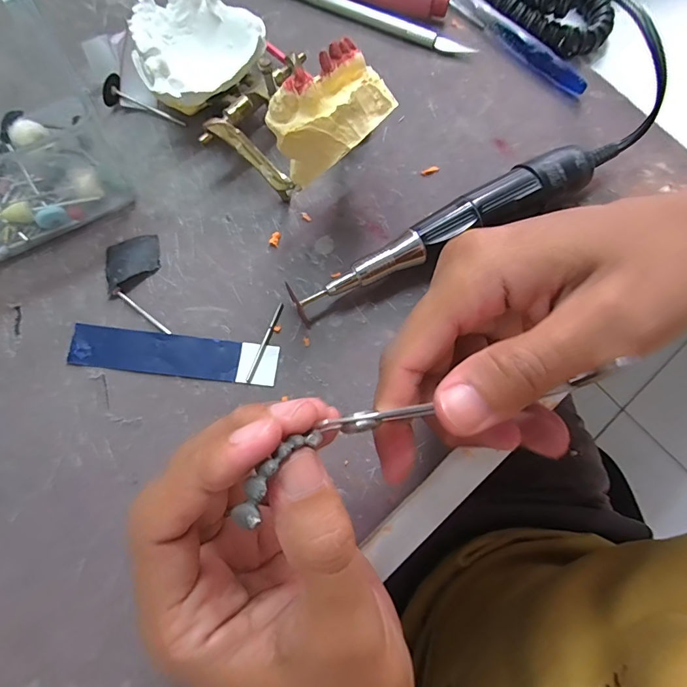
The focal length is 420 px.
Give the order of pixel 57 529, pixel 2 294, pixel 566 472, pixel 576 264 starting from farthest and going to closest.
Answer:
pixel 566 472
pixel 2 294
pixel 57 529
pixel 576 264

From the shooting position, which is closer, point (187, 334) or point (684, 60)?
point (187, 334)

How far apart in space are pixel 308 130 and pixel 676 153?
231 mm

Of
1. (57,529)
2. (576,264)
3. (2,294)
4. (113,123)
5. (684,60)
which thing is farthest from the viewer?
(684,60)

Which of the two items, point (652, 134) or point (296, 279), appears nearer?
point (296, 279)

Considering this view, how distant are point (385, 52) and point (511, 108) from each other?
3.44 inches

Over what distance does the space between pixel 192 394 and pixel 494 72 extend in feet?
0.88

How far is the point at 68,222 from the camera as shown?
0.720 feet

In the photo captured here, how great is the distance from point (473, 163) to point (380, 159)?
2.20 inches

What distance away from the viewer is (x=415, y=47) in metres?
0.27

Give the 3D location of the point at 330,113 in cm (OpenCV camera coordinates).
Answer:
(-0.5, -9.1, 16.5)

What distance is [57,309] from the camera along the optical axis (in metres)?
0.22

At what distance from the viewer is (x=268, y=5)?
27.5 cm

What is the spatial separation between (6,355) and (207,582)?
6.48 inches

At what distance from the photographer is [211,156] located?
241 mm

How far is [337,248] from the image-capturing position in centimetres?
22.9

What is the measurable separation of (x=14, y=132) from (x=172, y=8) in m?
0.11

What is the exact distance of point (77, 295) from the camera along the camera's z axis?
0.22m

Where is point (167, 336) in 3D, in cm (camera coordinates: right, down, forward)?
(-9.0, -0.4, 21.3)

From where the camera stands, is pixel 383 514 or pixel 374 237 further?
pixel 374 237

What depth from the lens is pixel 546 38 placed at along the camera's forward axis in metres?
0.26

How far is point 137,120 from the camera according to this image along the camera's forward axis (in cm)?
24.6

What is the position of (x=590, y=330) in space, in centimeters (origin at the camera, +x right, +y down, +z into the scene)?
(7.0, -0.4, 11.8)
